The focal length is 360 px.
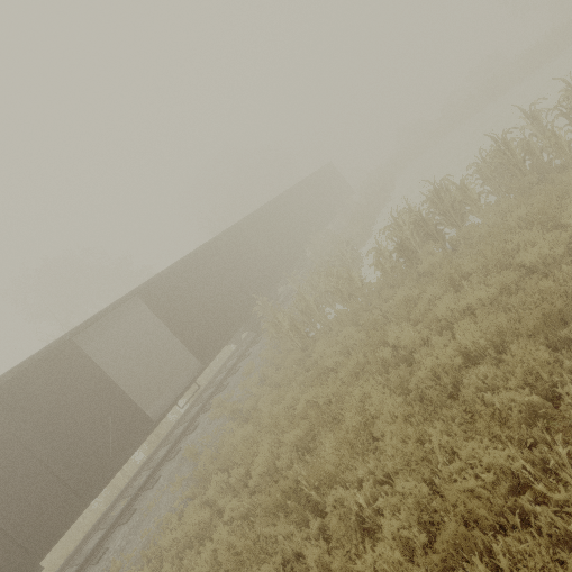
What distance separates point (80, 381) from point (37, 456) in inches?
80.9

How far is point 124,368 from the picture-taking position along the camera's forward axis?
13.8 meters

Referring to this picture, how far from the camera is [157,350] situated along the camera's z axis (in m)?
15.3

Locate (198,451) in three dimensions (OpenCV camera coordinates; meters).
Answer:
(-2.54, 4.77, 9.92)

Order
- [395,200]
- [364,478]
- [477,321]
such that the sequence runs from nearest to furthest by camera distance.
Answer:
[364,478] < [477,321] < [395,200]

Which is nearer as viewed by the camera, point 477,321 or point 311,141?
point 477,321

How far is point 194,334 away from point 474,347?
9611 mm

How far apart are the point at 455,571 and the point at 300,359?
8713 millimetres

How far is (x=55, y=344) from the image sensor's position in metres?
9.23

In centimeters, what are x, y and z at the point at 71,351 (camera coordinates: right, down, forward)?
(-598, 182, 955)

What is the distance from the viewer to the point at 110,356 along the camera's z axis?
45.0 ft

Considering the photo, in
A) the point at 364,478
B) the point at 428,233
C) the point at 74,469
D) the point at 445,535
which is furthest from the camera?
the point at 428,233

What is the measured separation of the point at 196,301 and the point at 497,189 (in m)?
10.7

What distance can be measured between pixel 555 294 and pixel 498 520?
3070mm

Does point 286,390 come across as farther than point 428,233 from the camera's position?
No

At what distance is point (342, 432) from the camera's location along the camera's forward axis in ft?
18.1

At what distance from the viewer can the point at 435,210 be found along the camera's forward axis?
12296 millimetres

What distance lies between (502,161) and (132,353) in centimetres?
1423

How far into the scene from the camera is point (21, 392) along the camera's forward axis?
824 centimetres

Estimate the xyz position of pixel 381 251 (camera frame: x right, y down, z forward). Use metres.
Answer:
(3.03, -1.08, 11.87)

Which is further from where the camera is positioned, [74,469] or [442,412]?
[74,469]

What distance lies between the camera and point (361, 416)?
18.7 feet
